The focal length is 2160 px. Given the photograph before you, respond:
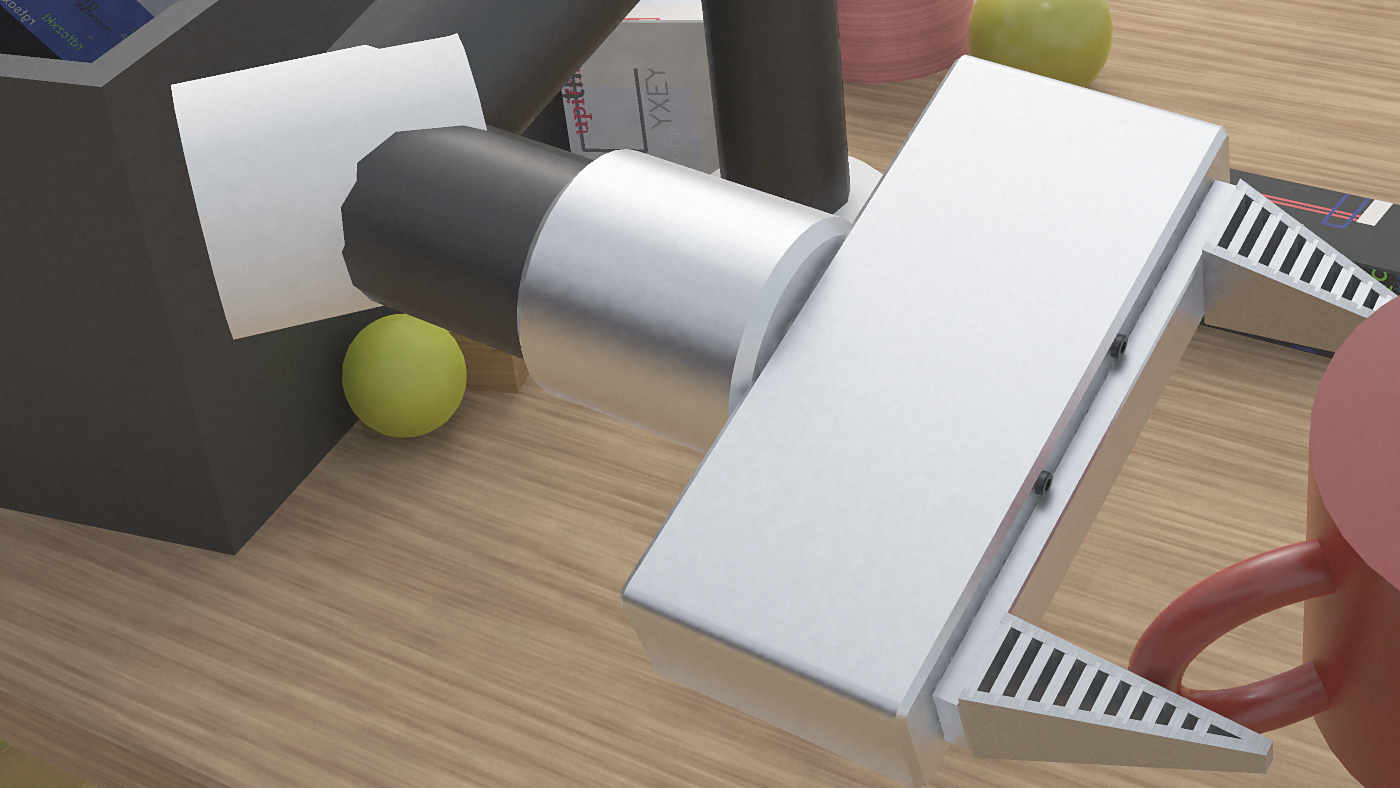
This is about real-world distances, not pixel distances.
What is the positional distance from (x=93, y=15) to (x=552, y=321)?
445mm

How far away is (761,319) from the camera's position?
0.430 meters

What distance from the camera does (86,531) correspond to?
72.7 cm

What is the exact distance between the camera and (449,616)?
26.34 inches

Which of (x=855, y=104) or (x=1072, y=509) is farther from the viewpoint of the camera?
(x=855, y=104)

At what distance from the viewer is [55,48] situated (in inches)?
32.76

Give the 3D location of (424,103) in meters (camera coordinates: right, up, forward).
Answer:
(-0.062, 0.065, 0.484)

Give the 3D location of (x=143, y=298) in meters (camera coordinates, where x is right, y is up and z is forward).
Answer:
(-0.169, 0.029, 0.655)

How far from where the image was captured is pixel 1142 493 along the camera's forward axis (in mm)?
684

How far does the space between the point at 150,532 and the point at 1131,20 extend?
1.647 ft

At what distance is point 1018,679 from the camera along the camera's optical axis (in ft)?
1.291

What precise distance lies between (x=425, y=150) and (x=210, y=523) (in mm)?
264

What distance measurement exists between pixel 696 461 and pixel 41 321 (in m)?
0.216

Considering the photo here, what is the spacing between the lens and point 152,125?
636mm

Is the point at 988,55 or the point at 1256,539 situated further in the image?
the point at 988,55

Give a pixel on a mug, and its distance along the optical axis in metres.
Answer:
(1321,569), 0.372 metres

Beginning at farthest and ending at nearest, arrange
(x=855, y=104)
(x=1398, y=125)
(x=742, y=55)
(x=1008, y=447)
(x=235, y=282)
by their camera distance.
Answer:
(x=855, y=104)
(x=1398, y=125)
(x=742, y=55)
(x=235, y=282)
(x=1008, y=447)

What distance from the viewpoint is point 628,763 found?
60.7 centimetres
